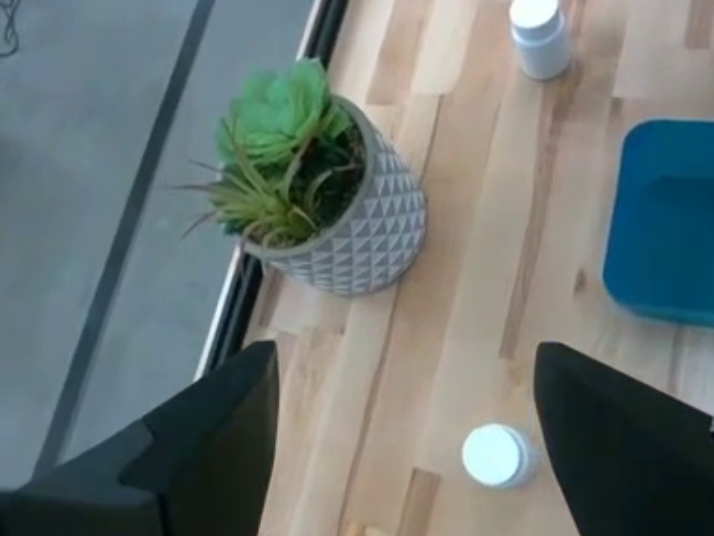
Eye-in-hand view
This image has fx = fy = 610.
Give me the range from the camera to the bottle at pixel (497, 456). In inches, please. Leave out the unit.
14.9
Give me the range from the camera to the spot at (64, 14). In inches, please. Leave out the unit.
91.8
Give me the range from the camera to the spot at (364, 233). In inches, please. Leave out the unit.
17.0
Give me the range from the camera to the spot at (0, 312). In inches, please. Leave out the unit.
78.9
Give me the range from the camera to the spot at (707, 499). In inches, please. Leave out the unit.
2.4
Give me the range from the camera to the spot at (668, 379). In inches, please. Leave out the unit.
16.3
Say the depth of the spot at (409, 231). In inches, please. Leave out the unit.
19.0
